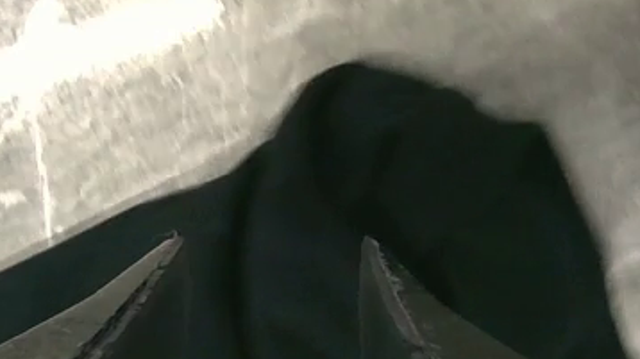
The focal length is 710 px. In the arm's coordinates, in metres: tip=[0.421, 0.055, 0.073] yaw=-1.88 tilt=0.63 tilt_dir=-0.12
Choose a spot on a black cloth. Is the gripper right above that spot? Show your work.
Black cloth: pixel (383, 156)
Going straight down, the gripper lands at: (309, 183)
Offset right in the image ≈ 0.021 m
Offset up in the image ≈ 0.009 m
Image right, in the arm's axes = (cos(yaw), sin(yaw)) = (cos(-1.88), sin(-1.88)) = (-0.304, -0.953)
Image up, in the arm's axes = (-sin(yaw), cos(yaw)) = (0.953, -0.304)
Move = offset right × image right + offset up × image up = 0.021 × (-0.304, -0.953) + 0.009 × (0.953, -0.304) = (0.002, -0.023) m
New position = tip + move = (0.421, 0.055) + (0.002, -0.023) = (0.423, 0.032) m
Distance to move = √(0.002² + (-0.023)²) = 0.023 m
Lined up (within 0.02 m)? 0.023 ≥ 0.02, so no
